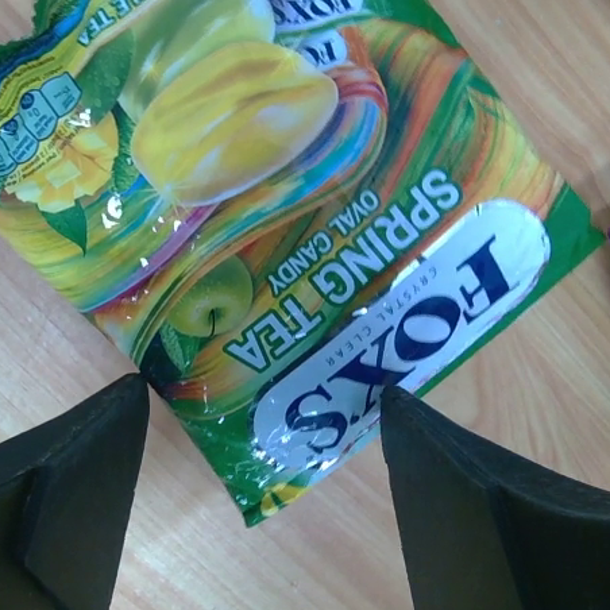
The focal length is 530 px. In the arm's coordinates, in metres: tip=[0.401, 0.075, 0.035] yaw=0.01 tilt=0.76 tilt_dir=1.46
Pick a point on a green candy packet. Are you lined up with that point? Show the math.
Green candy packet: pixel (286, 196)
Going straight down, the gripper lands at: (263, 394)
Error right in the picture ≈ 0.003 m
Error up in the picture ≈ 0.053 m
Picture right, in the arm's axes = (cos(yaw), sin(yaw)) = (cos(0.01), sin(0.01)) = (1.000, 0.010)
Picture up, in the arm's axes = (-sin(yaw), cos(yaw)) = (-0.010, 1.000)
Move = error right × picture right + error up × picture up = 0.003 × (1.000, 0.010) + 0.053 × (-0.010, 1.000) = (0.002, 0.053) m
New position = tip + move = (0.401, 0.075) + (0.002, 0.053) = (0.403, 0.128) m
Distance to move = √(0.002² + 0.053²) = 0.053 m
Lined up (within 0.02 m)? 0.053 ≥ 0.02, so no
